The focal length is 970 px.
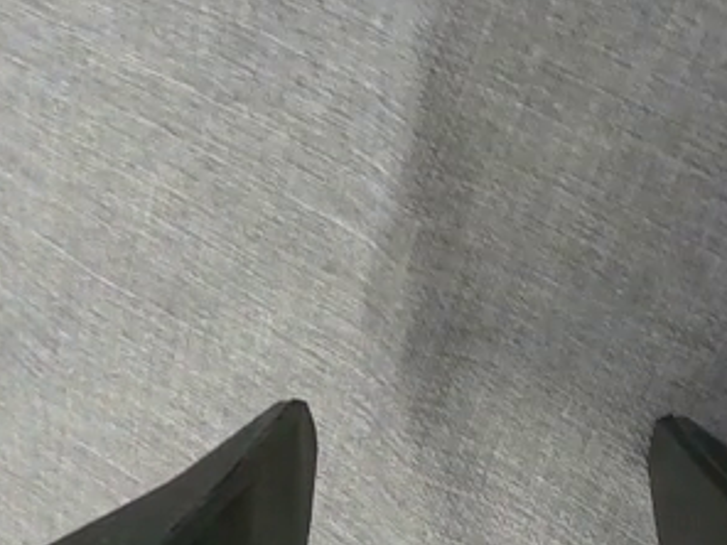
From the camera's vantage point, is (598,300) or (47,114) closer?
(598,300)

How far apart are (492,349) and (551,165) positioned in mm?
33

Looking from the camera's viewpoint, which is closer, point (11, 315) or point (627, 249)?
point (627, 249)

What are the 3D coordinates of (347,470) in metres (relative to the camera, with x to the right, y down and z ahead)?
(-0.003, 0.038, 0.184)

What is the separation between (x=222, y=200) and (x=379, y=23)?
0.156 feet

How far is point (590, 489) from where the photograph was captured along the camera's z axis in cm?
15.6

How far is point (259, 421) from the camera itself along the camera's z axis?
0.467ft

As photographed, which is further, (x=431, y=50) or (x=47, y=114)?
(x=47, y=114)

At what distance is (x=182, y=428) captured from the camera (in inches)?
8.08

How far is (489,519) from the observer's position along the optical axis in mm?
169

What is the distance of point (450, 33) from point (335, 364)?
0.064 metres

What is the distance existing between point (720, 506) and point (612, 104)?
6.1 centimetres

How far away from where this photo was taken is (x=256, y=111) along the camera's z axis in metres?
0.171

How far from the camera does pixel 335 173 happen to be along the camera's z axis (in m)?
0.166

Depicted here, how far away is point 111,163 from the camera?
193 millimetres

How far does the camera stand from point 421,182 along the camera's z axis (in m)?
0.157

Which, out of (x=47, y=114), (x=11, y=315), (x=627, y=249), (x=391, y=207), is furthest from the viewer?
(x=11, y=315)

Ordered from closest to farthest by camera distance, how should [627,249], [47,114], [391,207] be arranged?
[627,249] → [391,207] → [47,114]

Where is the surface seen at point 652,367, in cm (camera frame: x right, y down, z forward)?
(4.5, 1.5, 14.4)

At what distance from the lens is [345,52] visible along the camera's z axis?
158 mm

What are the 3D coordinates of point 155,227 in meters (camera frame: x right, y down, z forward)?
(-0.039, -0.009, 0.192)

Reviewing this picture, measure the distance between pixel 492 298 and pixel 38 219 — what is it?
104 millimetres
